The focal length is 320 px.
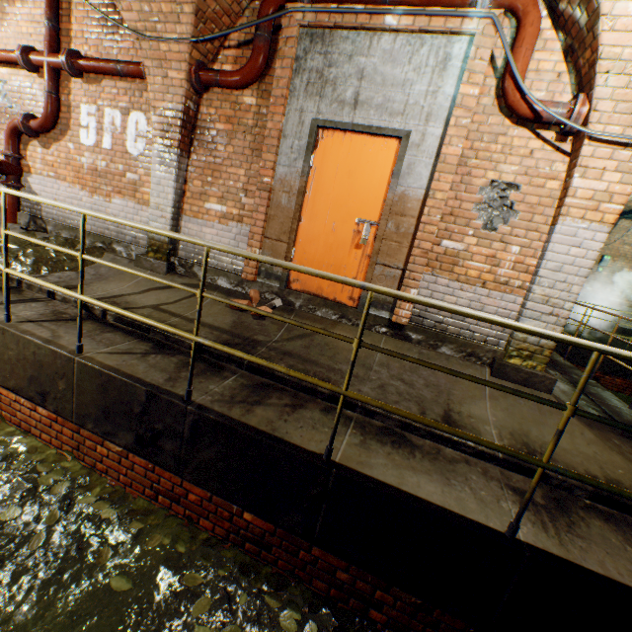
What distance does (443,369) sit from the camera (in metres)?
1.95

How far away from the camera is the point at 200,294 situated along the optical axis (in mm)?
2408

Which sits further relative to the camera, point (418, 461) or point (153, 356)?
point (153, 356)

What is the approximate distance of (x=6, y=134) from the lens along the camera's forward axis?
5.58 m

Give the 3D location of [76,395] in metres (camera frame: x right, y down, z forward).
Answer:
(-2.26, 0.75, 2.98)

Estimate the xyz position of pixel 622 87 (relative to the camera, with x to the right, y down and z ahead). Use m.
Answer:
(2.74, -2.05, 2.83)

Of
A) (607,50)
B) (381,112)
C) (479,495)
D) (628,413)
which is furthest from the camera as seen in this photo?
(628,413)

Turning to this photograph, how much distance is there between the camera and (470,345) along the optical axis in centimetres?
388

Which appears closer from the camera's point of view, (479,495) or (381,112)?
(479,495)

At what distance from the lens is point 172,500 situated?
2914 mm

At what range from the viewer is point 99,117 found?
5.13 m

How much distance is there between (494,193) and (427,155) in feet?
2.88

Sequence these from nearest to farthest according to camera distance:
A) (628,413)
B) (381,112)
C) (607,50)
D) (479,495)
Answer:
(479,495) → (607,50) → (381,112) → (628,413)

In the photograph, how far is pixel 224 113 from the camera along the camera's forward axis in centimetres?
445

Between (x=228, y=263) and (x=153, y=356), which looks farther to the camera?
(x=228, y=263)

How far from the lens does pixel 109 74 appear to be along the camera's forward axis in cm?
481

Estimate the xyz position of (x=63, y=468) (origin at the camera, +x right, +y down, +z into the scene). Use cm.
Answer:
(-268, 162, 336)

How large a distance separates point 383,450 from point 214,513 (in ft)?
5.20

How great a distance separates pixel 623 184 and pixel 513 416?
98.8 inches

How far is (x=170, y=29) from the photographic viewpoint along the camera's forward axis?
13.0ft

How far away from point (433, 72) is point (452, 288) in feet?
8.01

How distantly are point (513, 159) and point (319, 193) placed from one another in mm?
2251

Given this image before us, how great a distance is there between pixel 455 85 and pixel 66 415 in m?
5.30
